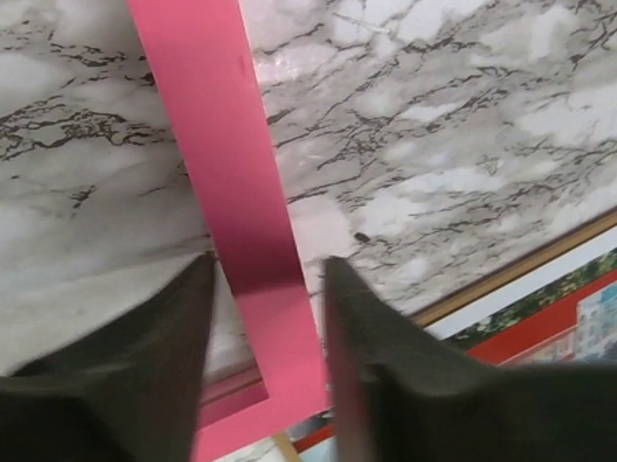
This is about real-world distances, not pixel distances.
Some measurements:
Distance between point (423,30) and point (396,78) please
approx 15 mm
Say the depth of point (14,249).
Maybe 135 mm.
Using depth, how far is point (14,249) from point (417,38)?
My estimate is 121 mm.
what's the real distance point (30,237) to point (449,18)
Looks like 127 mm.
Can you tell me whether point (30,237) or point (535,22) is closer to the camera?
Point (30,237) is the nearer one.
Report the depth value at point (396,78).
That's 150 mm.
